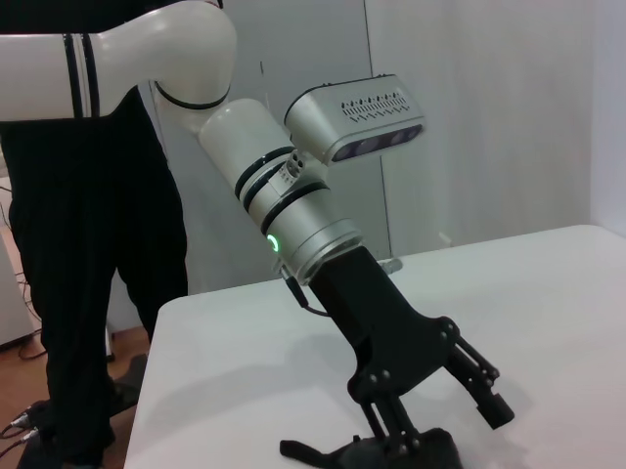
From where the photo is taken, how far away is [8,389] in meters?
1.93

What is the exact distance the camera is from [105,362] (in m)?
1.41

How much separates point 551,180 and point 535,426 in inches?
30.96

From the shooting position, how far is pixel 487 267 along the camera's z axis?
699 millimetres

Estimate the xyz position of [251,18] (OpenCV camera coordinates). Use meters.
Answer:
(-0.210, -0.678, 1.848)

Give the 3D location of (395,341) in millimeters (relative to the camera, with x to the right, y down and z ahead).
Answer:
(48, 67, 376)

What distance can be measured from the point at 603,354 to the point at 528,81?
0.76 metres

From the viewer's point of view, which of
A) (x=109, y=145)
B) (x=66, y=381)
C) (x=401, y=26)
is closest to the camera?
(x=109, y=145)

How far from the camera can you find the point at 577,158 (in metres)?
1.04

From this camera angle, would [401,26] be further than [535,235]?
Yes

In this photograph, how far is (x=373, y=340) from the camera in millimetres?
375

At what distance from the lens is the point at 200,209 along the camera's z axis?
1913 millimetres

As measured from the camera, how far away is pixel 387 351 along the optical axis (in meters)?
0.37

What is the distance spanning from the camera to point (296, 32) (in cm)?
189.1

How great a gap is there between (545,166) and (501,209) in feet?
0.71

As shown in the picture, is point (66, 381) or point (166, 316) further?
point (66, 381)

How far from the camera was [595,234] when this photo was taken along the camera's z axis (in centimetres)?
75.6

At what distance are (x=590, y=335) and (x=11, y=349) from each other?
217.0cm

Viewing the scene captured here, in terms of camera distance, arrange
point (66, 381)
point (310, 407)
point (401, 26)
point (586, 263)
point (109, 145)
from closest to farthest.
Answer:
1. point (310, 407)
2. point (586, 263)
3. point (109, 145)
4. point (66, 381)
5. point (401, 26)

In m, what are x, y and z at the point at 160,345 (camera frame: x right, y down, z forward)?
(-0.168, 0.116, 0.632)

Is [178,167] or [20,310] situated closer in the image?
[178,167]

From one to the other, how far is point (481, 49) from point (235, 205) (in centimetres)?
92.9

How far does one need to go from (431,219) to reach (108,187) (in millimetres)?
949
